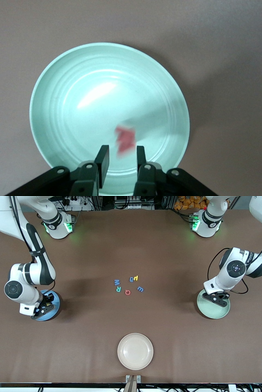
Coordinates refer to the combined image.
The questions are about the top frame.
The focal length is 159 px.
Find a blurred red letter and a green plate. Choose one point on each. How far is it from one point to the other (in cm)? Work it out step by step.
Blurred red letter: pixel (126, 139), depth ~ 21.5 cm
Green plate: pixel (69, 102), depth ~ 21.5 cm
Difference in the image plane ~ 9.2 cm
Depth difference = 21.5 - 21.5 = 0.0 cm
Total distance = sqrt(difference in the image plane**2 + depth difference**2) = sqrt(9.2**2 + 0.0**2) = 9.2 cm
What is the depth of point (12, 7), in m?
0.202
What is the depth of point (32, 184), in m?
0.095
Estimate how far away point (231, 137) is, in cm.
20.3
